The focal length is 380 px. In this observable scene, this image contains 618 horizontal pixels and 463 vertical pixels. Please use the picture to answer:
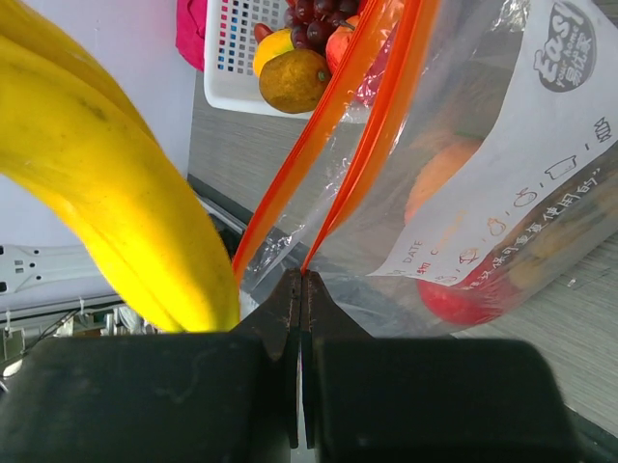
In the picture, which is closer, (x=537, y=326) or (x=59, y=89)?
(x=59, y=89)

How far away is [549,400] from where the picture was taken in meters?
0.032

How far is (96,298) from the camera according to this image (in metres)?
0.872

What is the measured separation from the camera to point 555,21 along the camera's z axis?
12.0cm

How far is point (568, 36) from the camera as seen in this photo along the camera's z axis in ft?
0.399

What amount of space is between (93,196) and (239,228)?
570 millimetres

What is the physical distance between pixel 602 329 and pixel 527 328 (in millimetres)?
52

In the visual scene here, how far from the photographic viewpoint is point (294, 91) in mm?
307

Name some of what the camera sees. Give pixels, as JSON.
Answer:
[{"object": "peach", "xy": [436, 177]}, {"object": "red fruit", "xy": [452, 302]}]

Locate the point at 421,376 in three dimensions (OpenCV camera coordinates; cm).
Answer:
(1.0, 1.3, 3.3)

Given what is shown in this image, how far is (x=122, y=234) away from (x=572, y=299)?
318 mm

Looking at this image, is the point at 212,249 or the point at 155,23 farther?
the point at 155,23

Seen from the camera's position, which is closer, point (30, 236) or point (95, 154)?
point (95, 154)

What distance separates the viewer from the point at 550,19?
119mm

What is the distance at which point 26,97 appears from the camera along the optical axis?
0.089 meters

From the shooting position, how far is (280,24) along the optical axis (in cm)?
52.8

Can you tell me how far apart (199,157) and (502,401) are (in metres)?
0.817

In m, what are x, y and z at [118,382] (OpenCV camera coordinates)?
(-0.017, 0.013, 0.032)
